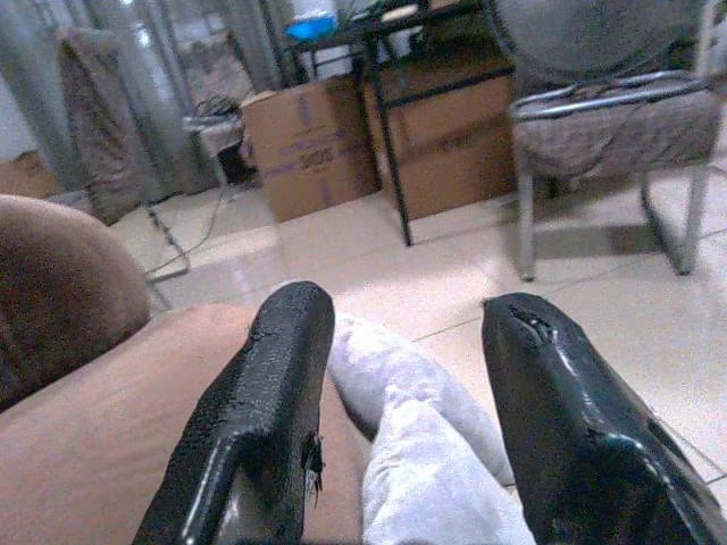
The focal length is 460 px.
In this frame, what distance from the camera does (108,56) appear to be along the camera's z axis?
1.302 metres

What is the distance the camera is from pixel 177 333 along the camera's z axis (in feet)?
2.241

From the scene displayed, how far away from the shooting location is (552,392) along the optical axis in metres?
0.066

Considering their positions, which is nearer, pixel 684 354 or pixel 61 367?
pixel 61 367

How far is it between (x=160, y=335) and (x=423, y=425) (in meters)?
0.437

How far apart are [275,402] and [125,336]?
2.501 feet

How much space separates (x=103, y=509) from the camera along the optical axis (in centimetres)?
42.3

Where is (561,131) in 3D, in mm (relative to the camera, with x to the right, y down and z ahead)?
(417, -305, 990)

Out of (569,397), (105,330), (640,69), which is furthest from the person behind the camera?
(640,69)

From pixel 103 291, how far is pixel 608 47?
1.114m

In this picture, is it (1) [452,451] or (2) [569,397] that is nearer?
(2) [569,397]

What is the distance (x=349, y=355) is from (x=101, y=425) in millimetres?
294

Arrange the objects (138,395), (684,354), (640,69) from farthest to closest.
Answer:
(640,69) > (684,354) > (138,395)

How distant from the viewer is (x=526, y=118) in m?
1.056

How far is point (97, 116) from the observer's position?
1.252 meters

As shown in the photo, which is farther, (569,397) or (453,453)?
(453,453)

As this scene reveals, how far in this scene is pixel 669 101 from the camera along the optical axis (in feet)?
3.091

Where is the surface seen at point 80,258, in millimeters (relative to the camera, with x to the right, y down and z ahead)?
(-421, -23, 682)

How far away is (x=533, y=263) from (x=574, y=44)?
51.2 cm

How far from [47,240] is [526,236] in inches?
38.94

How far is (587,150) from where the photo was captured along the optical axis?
977 millimetres

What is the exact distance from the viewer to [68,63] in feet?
3.794

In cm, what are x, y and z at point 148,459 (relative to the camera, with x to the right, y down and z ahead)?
(-21.9, 18.6, 46.4)
